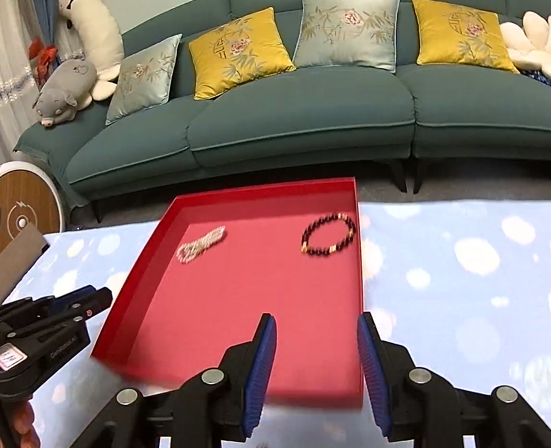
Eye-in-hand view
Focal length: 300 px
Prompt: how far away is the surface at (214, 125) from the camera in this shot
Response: 0.888 m

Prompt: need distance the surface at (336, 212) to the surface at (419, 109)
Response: 0.583 m

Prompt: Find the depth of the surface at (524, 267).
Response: 0.225 m

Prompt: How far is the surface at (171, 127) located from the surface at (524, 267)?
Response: 1.034 m

